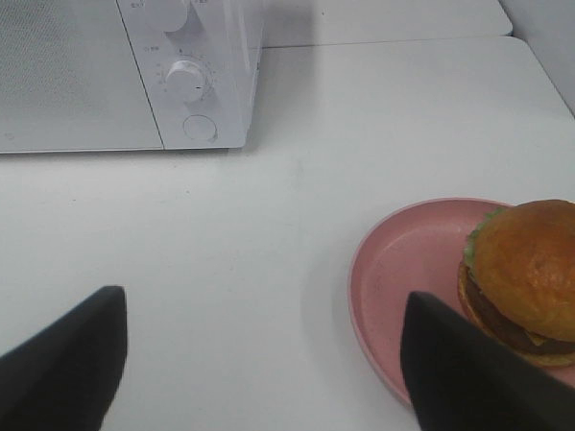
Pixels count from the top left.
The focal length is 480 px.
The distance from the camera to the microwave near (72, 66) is 18 inches.
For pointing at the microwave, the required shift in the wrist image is up.
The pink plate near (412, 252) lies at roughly 16 inches from the camera.
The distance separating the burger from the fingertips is 9 inches.
